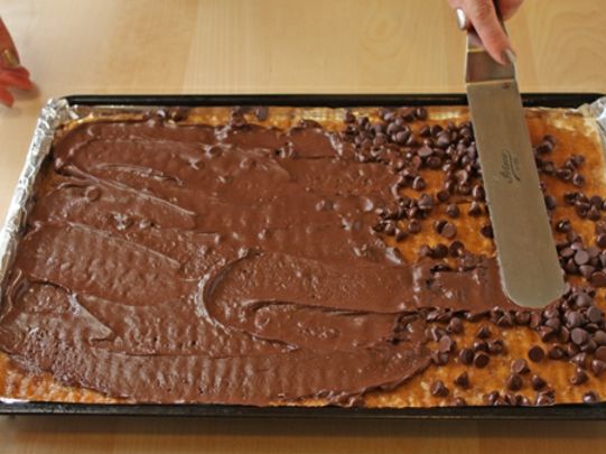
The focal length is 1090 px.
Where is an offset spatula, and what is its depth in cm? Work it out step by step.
Location: (511, 182)
Opposite edges: (475, 34), (538, 305)
Size in pixels = sqrt((538 - 475)^2 + (305 - 34)^2) = 278 px
True size: about 18.5 cm
Distance = focal length * true size / size in pixels = 1090 * 18.5 / 278 = 72.5 cm
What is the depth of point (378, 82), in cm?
86.5
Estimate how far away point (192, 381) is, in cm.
68.8
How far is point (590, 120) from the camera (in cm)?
79.9
